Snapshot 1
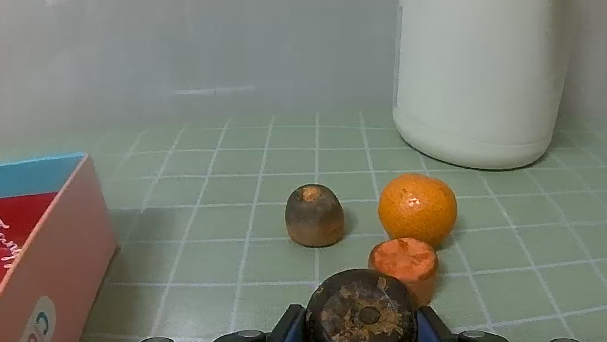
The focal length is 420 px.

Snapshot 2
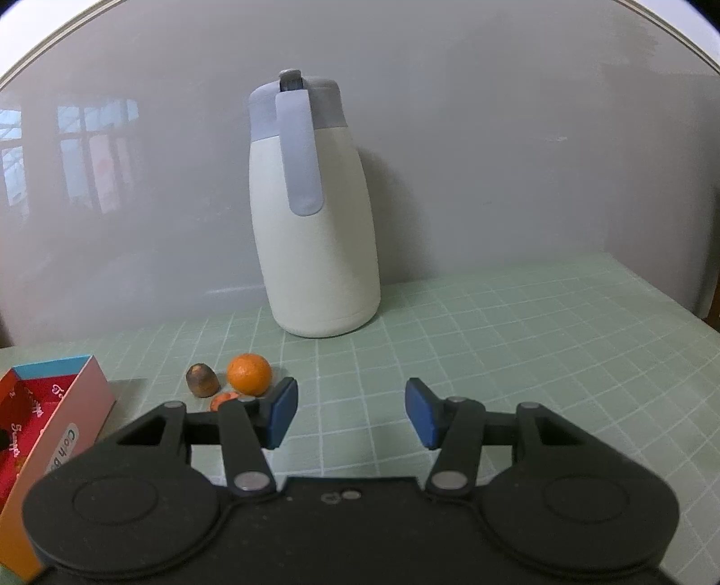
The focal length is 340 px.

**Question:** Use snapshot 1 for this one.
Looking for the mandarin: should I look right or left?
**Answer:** right

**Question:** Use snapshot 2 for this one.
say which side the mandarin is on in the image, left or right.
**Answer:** left

